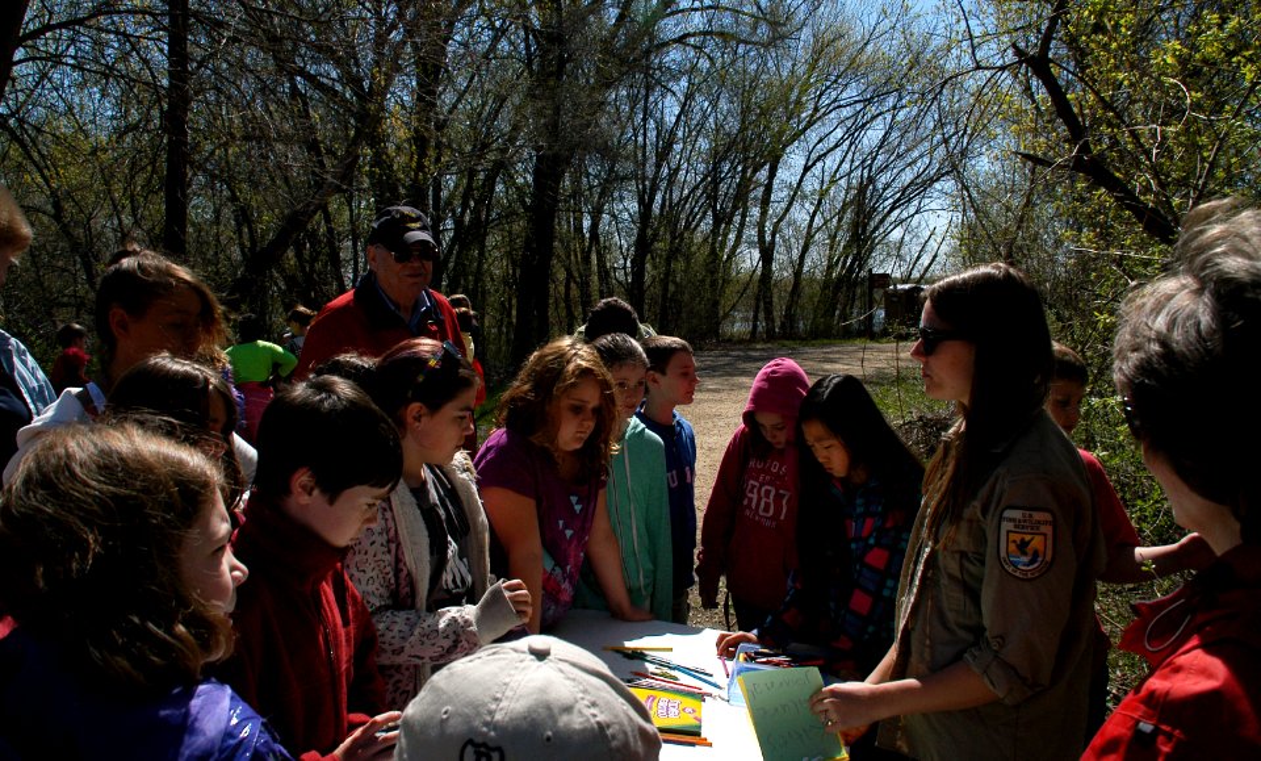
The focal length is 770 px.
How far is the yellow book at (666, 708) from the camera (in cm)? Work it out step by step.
Opposite edges: (630, 691), (703, 698)
True size: about 18.1 cm
Apparent size = sqrt((703 - 630)^2 + (698 - 691)^2) = 73 px
Distance = focal length * true size / apparent size = 770 * 18.1 / 73 = 190.9 cm
